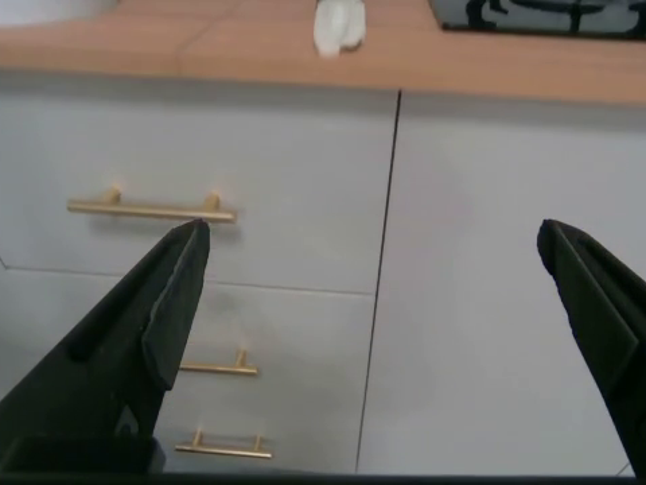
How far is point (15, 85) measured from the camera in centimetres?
33.2

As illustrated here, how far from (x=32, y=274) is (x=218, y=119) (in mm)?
293

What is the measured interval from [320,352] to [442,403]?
20.0 cm

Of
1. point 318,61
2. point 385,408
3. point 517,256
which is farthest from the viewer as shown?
point 385,408

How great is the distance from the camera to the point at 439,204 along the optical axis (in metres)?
0.370

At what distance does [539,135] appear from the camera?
31.7 centimetres

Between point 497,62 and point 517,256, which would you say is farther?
point 517,256

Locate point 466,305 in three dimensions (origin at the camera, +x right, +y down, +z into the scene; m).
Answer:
(0.151, 0.066, 0.456)

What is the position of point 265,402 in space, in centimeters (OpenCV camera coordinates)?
(-8.0, 22.4, 61.9)

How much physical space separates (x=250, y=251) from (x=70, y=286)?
0.212 metres

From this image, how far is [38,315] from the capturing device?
52.2 cm

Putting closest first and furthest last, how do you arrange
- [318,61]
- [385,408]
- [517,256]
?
[318,61] → [517,256] → [385,408]

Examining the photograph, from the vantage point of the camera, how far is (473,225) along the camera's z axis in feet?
1.255

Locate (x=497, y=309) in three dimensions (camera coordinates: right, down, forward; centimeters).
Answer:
(18.5, 7.1, 45.8)

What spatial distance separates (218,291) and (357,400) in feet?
0.864

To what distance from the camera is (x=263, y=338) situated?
1.703ft

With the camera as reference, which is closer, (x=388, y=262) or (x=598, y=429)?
(x=388, y=262)

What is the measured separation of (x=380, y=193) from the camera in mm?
369

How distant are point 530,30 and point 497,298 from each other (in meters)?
0.252

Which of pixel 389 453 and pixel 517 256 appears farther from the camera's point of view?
pixel 389 453

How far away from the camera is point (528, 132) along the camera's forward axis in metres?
0.316

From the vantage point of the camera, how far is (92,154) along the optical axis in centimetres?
36.8

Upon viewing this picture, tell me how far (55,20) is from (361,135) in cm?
25.0
